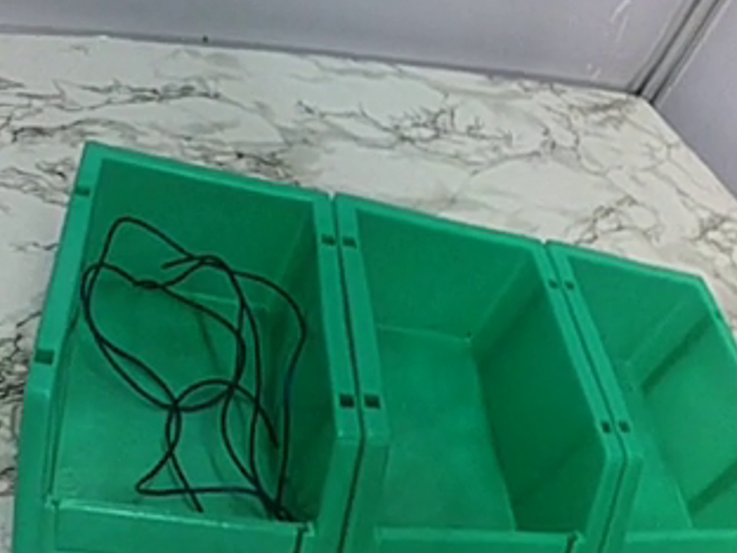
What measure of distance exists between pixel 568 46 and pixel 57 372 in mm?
678

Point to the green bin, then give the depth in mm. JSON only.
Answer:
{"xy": [187, 542], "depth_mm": 276}

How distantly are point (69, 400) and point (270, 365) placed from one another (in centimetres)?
10.1

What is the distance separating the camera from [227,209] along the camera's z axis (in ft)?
1.22

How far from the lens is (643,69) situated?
0.88 meters

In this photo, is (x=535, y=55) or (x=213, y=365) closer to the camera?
(x=213, y=365)

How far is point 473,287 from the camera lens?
0.43 m

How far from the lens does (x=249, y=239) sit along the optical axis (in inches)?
15.13

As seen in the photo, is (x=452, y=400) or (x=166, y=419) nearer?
(x=166, y=419)

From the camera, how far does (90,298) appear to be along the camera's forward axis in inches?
14.87

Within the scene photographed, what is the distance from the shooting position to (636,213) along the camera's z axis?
0.66 metres

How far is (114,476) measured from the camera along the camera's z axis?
0.32 metres

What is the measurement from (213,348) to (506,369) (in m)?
0.15

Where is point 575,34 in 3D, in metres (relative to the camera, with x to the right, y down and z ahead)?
(0.217, -0.252, 0.789)

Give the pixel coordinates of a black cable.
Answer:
[201,381]

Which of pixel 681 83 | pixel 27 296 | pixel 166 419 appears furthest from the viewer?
pixel 681 83

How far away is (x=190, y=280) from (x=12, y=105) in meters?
0.18

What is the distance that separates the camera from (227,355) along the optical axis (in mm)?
390

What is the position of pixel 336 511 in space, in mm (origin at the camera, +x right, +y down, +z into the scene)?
(-12, 87, 288)
